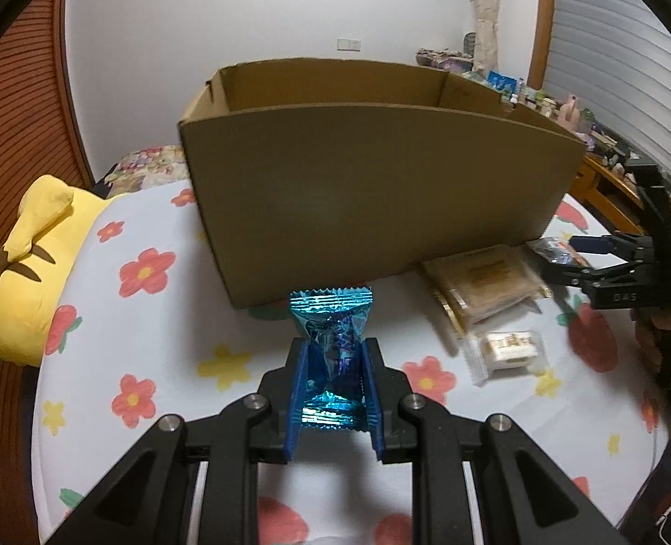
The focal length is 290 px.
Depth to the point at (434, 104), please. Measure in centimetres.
Approximately 33.5 centimetres.
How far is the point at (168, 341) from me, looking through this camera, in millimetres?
Around 155 millimetres.
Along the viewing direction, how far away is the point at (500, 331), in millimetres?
It's 173 millimetres away.
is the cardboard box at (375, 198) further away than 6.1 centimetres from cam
Yes.
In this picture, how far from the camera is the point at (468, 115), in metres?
I'd estimate 0.113 metres.
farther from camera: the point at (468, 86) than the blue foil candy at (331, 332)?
Yes.
